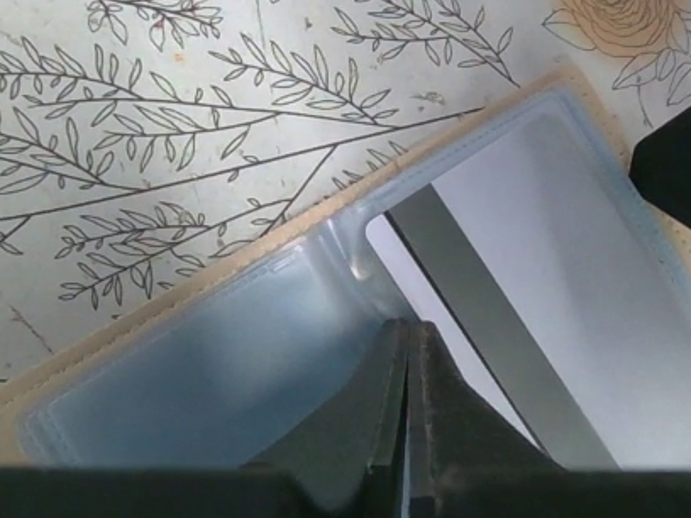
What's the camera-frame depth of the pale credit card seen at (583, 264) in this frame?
The pale credit card seen at (583, 264) has a depth from the camera of 168mm.
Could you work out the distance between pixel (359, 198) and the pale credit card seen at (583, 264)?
Pixel (359, 198) and the pale credit card seen at (583, 264) sit about 56mm from each other.
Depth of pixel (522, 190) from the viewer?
The camera is separated from pixel (522, 190) by 168mm.
